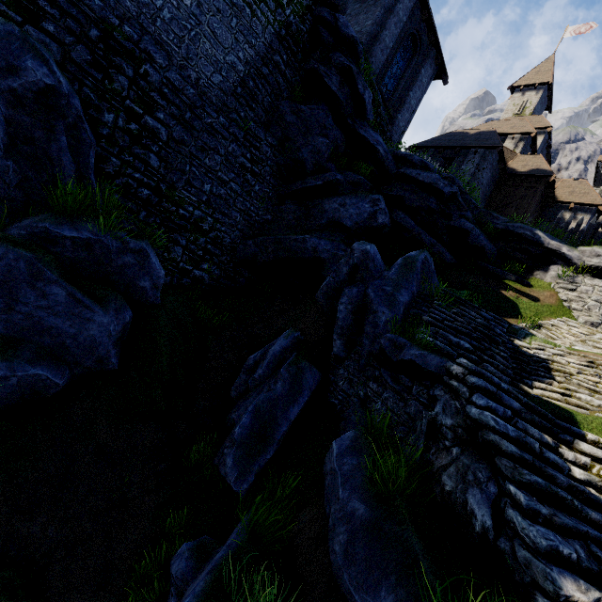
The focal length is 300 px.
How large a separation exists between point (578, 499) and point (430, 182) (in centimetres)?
1317

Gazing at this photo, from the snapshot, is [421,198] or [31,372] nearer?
[31,372]

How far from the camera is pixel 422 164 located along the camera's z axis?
15.0 meters

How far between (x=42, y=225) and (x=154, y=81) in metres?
6.27

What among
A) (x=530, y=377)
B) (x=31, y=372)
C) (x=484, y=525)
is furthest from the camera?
(x=530, y=377)

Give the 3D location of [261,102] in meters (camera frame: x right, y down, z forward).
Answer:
(-1.58, -8.03, 12.16)

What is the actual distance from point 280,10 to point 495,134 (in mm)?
18735

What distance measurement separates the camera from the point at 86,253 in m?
6.61

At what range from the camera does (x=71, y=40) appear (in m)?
7.94

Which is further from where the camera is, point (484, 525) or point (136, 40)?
point (136, 40)

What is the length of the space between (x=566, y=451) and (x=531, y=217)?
76.6 feet

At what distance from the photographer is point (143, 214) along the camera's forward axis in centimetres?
1001

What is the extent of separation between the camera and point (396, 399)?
613cm

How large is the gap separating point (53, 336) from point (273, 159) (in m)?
10.5

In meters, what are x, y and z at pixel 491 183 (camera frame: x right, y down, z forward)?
(14.53, -8.94, 22.97)

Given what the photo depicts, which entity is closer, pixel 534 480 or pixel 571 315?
pixel 534 480

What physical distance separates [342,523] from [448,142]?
2737 centimetres

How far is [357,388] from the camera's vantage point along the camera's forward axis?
303 inches

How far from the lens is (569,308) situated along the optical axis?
13.9m

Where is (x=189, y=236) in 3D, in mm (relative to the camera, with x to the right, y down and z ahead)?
(-4152, -2400, 11211)

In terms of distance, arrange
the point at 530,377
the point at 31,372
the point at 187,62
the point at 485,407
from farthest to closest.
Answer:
1. the point at 187,62
2. the point at 530,377
3. the point at 31,372
4. the point at 485,407

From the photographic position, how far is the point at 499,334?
8.73m

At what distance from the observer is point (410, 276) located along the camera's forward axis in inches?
384
